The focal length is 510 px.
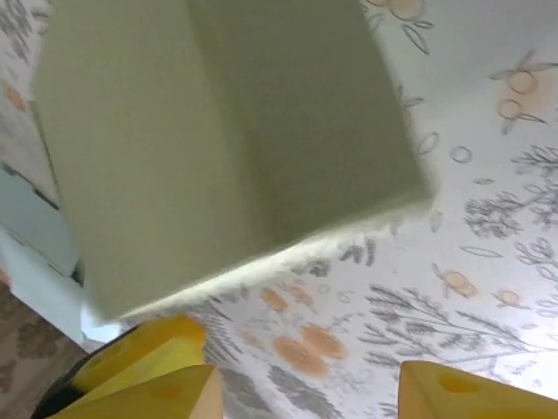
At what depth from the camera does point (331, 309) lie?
0.268 metres

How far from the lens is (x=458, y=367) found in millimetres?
236

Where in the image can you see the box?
[209, 75]

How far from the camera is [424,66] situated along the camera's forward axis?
0.468ft

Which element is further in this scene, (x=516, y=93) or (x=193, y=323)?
(x=193, y=323)

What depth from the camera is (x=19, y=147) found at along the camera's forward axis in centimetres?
36.7

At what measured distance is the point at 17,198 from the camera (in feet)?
1.353

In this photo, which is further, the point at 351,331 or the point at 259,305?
the point at 259,305

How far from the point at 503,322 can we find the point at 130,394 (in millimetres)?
162

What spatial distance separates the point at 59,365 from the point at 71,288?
0.419 meters

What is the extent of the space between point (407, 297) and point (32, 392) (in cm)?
75.1

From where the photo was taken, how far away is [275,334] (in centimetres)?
33.1

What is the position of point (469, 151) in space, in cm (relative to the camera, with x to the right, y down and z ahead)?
(5.8, -1.8, 15.3)

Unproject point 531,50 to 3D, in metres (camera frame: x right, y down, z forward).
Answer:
(0.063, -0.039, 0.123)

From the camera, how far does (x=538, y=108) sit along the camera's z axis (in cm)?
13.1

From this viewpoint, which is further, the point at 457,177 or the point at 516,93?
the point at 457,177

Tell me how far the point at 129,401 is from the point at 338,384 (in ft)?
0.890

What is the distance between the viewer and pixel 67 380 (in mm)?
250
